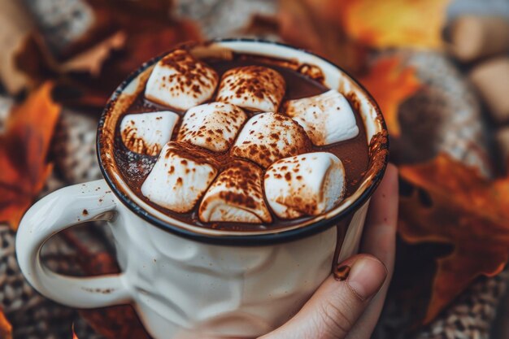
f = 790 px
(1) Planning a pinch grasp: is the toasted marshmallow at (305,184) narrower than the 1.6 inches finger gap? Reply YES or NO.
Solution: YES.
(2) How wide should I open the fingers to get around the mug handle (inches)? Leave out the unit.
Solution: 1.3
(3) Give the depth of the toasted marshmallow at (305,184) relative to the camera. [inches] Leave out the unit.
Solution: 9.5
